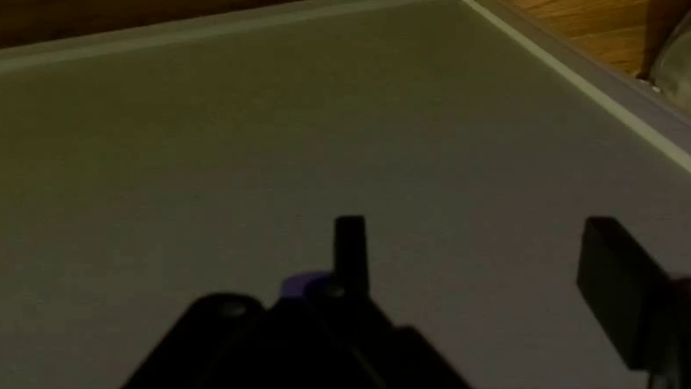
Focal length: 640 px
Give the 3D distance separating the spot at (374,45) and the spot at (589,111). Use meters. Just the number.
0.446
What's the range from the camera to the spot at (498,5)? Use meters. Just the number.
1.164
please estimate depth for the spot at (589,111)
Use meters. Just the number.
0.731
In terms of distance to the camera, which is greater: the spot at (504,303) or the spot at (497,6)?
spot at (497,6)
which is deeper the spot at (144,50) or the spot at (298,239)
spot at (144,50)
distance camera the spot at (374,45)
Use meters. Just the number.
1.080
How far is the spot at (497,6) located from the spot at (504,303)? Use meters. Just the number.
0.842
